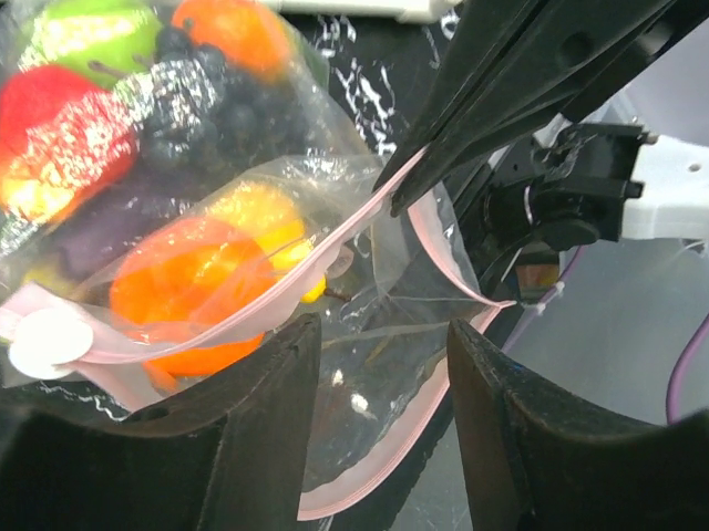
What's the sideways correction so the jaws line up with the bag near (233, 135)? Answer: 8.0 cm to the left.
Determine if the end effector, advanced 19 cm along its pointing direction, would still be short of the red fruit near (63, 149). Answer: No.
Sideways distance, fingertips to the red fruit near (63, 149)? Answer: 14.0 cm to the left.
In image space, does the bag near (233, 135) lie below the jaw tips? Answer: No.
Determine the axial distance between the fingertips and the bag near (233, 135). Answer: 13.4 cm.
